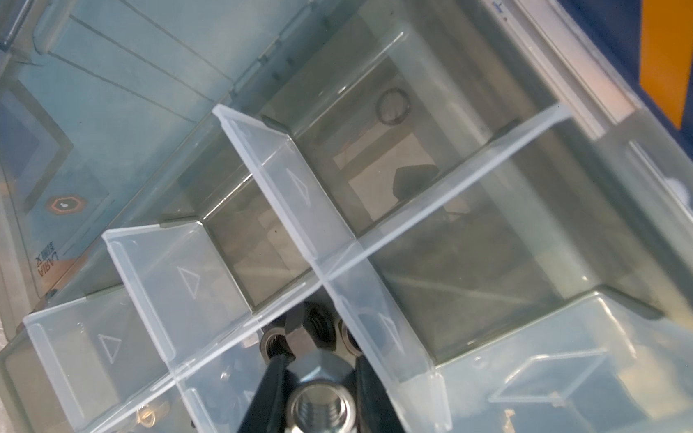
How far from the camera would you say point (637, 205) is?
Answer:
7.3 centimeters
How far from the camera would you say point (413, 264) is?
Answer:
13.3 centimeters
How far from the camera would you say point (295, 280) is?
Answer:
14.8 centimeters
How far from the camera would you say point (172, 377) is?
Answer:
10.4 centimeters
How far from the camera would you say point (13, 43) is?
Answer:
17.6 centimeters
How far from the camera would you say point (72, 128) is?
Answer:
17.4 centimeters
how far away is point (413, 264) from point (256, 421)
Answer:
8.9 centimeters
